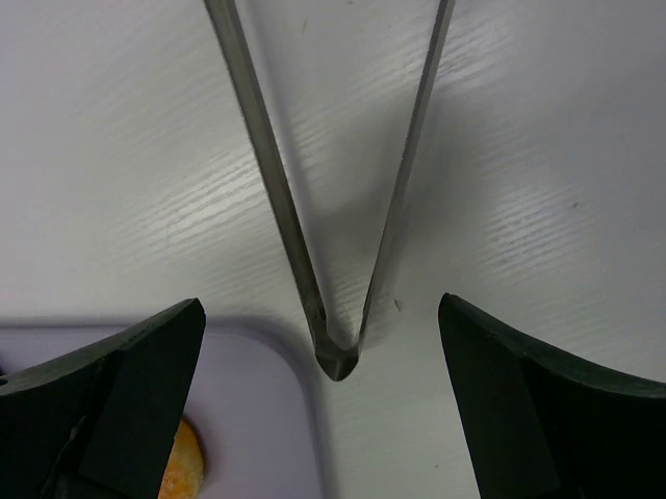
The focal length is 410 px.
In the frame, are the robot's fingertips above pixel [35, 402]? yes
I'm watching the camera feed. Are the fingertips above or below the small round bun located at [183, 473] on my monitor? above
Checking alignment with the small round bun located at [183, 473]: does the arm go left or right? left
